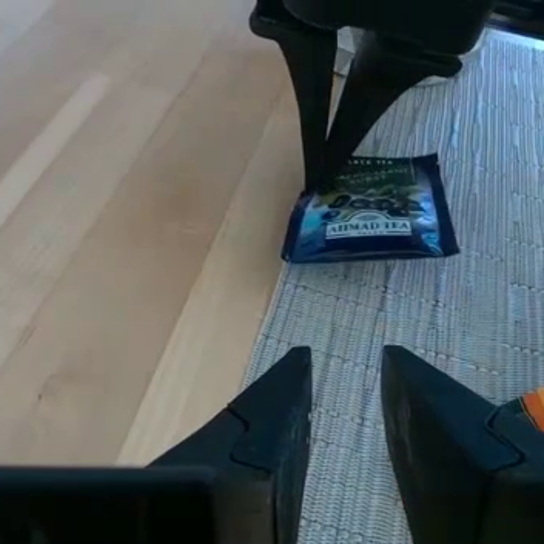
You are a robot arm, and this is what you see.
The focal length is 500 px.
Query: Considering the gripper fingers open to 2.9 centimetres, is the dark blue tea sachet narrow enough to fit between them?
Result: No.
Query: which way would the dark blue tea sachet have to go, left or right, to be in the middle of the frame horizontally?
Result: Left.
